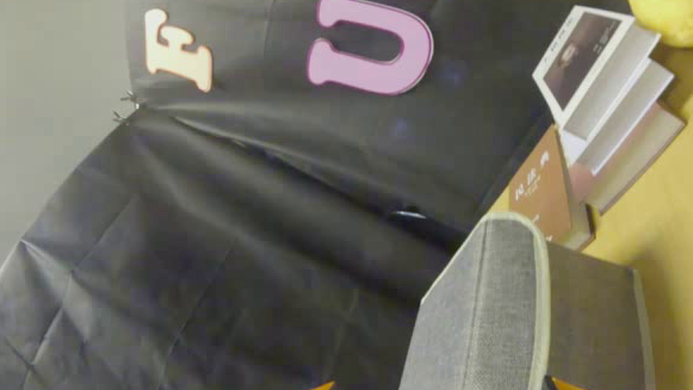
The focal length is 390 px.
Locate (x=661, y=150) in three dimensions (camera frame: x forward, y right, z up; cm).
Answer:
(32.9, 34.0, 6.9)

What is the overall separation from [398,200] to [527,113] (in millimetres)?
486

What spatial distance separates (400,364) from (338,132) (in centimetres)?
77.3

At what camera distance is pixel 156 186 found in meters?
1.226

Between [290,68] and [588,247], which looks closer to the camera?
[588,247]

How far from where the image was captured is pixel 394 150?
1137mm

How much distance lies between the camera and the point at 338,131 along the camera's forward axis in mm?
1184

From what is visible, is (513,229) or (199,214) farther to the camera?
(199,214)

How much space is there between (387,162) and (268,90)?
0.455 meters

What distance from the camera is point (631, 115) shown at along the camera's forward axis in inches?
13.40

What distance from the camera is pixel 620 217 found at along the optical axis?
372 millimetres

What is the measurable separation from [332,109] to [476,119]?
420 millimetres

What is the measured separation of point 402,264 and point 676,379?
87.5 cm

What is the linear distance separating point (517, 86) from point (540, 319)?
30.99 inches

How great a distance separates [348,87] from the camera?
1.052 metres

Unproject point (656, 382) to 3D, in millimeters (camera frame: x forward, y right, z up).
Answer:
(210, 248, -176)

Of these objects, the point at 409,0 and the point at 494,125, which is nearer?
the point at 409,0

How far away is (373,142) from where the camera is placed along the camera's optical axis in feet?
3.783

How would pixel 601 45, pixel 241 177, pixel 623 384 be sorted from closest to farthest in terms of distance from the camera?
pixel 623 384 < pixel 601 45 < pixel 241 177

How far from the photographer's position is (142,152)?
4.390 feet

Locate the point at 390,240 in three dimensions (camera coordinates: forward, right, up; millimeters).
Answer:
(1103, 124, -148)

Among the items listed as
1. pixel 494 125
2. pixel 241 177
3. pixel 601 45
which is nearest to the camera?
pixel 601 45

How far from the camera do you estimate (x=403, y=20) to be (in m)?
0.834
